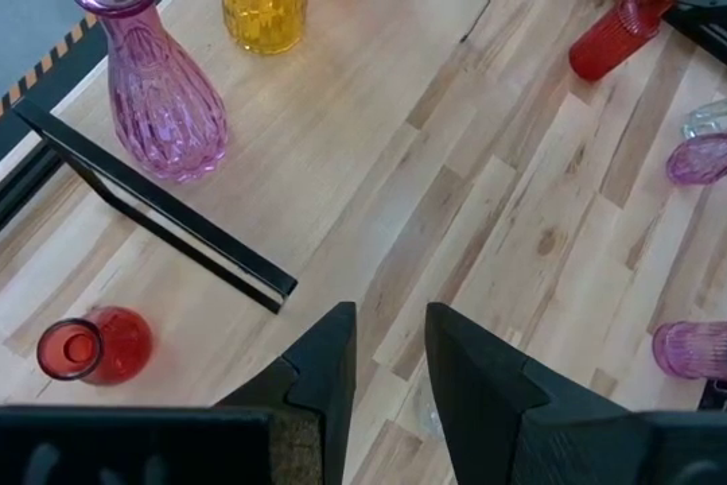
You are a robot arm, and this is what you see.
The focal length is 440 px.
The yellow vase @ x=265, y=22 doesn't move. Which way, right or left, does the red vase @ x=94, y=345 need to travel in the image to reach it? Right.
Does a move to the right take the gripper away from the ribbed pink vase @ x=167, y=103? Yep.
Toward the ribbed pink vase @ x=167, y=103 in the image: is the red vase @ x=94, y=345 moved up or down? Up.
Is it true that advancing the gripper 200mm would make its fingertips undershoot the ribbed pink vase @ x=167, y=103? Nope.
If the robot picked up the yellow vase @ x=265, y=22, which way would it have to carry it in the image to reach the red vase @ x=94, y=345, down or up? Down.
